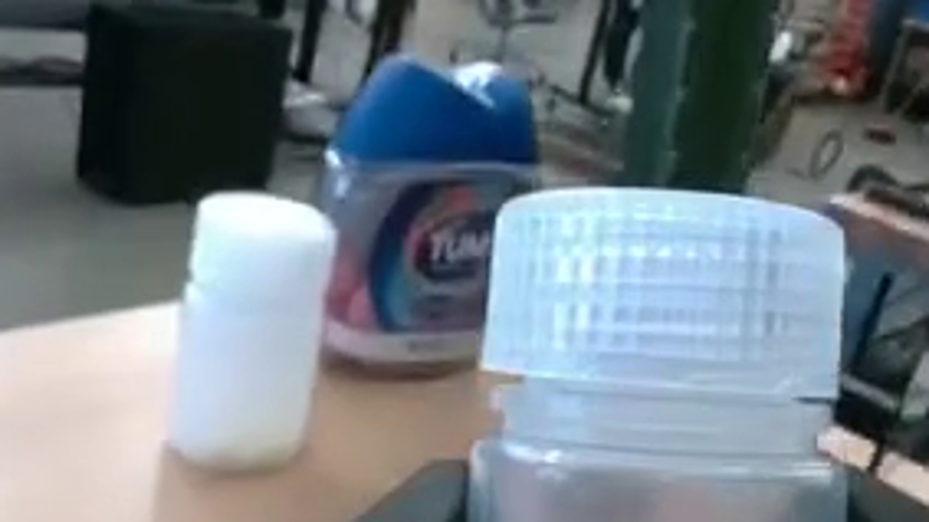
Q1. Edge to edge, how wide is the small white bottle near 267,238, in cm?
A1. A grasp on the small white bottle near 267,238 requires a jaw opening of about 3.2 cm.

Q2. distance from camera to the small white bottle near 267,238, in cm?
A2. Measured from the camera, the small white bottle near 267,238 is 24.1 cm away.

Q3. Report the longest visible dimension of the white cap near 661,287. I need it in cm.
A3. From one end to the other, the white cap near 661,287 is roughly 3.3 cm.

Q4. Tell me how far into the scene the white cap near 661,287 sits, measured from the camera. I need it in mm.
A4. Relative to the camera, the white cap near 661,287 sits at a depth of 93 mm.

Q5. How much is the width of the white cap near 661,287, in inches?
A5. Side to side, the width of the white cap near 661,287 is about 0.7 in.

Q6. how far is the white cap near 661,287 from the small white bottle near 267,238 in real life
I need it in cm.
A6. Going straight from the small white bottle near 267,238 to the white cap near 661,287 covers 16.7 cm.

